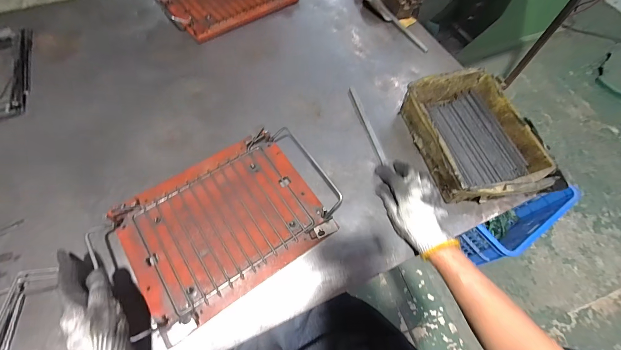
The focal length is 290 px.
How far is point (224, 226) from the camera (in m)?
0.47
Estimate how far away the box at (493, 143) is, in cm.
54.1
